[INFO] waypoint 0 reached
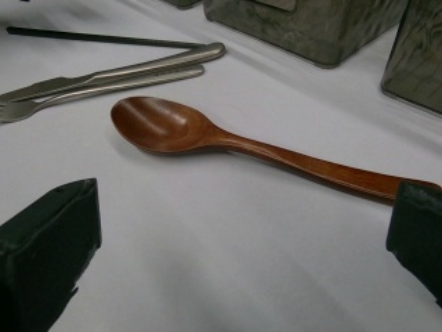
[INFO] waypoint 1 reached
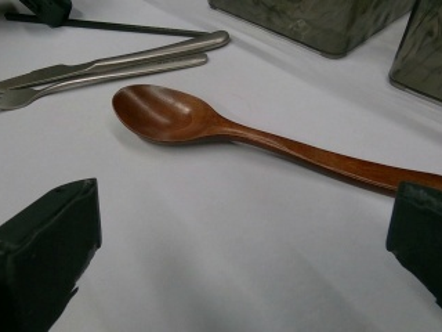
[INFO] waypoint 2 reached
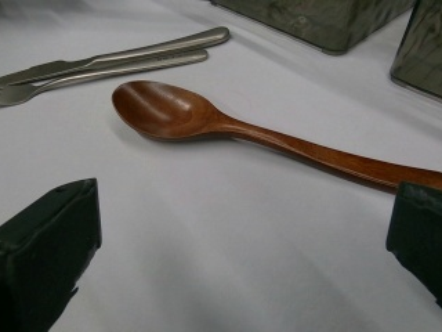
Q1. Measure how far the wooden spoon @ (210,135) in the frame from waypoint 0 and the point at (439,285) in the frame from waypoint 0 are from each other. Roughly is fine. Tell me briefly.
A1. ~0.12 metres

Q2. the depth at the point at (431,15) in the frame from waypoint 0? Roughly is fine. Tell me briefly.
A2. Roughly 0.15 metres from the viewpoint.

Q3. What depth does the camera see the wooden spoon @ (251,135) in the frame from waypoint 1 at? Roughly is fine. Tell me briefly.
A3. About 0.16 metres.

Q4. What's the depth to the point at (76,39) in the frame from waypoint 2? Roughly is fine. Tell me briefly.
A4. The depth is 0.26 metres.

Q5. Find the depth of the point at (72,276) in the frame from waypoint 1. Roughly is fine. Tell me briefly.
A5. It's 0.07 metres away.

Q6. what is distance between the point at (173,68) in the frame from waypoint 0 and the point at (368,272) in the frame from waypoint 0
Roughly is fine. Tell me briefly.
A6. Roughly 0.19 metres in a straight line.

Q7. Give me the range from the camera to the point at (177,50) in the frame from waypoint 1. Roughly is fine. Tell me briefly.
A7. About 0.23 metres.

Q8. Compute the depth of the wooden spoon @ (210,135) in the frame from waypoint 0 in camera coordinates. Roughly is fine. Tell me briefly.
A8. Roughly 0.17 metres from the viewpoint.

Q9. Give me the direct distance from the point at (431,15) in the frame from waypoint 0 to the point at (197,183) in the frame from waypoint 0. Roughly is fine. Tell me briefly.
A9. My estimate is 0.15 metres.

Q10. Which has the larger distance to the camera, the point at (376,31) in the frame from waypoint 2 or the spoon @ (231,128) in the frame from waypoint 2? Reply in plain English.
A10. The point at (376,31) in the frame from waypoint 2, by depth.

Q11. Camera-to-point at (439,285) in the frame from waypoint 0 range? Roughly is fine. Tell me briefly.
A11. 0.08 metres or so.

